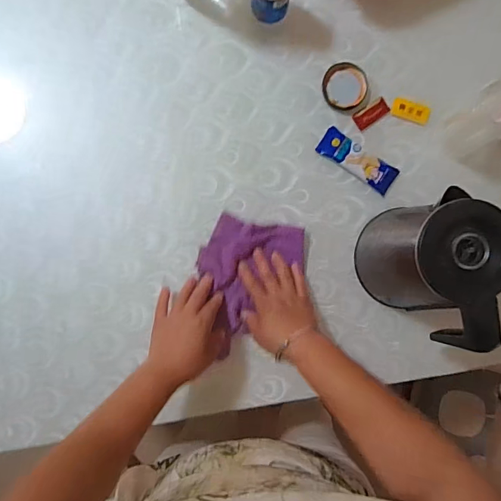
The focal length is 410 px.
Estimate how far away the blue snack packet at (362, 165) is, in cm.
58.8
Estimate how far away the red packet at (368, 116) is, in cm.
59.3
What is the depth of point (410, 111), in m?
0.593
